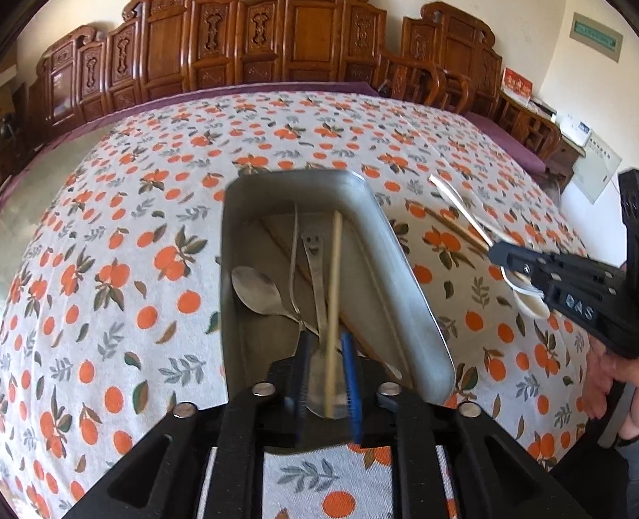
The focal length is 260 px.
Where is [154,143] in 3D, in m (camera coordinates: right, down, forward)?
(-0.288, -0.206, 0.358)

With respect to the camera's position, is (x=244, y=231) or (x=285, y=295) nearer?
(x=285, y=295)

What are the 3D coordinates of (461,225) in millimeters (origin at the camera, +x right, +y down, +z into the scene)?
(173, -44, 285)

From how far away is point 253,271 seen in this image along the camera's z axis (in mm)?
193

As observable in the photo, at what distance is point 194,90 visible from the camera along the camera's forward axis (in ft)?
3.058

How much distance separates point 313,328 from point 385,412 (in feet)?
0.394

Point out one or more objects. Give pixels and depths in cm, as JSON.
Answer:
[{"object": "metal tray", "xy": [395, 257], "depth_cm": 18.1}, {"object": "pale wooden chopstick", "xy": [334, 291], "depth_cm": 20.5}]

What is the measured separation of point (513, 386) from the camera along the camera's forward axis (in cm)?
16.3

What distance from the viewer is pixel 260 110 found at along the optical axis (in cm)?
45.0

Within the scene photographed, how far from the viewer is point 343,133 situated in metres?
0.402

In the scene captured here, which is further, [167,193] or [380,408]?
[167,193]

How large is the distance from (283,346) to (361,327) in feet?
0.199

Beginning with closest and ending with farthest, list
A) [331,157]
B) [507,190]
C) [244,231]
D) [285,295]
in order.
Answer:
[285,295]
[244,231]
[331,157]
[507,190]

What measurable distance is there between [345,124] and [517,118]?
51.75 inches

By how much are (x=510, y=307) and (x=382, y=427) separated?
23.7cm

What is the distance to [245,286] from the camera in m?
0.185

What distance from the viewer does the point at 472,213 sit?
30.2 cm

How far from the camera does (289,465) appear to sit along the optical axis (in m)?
0.125
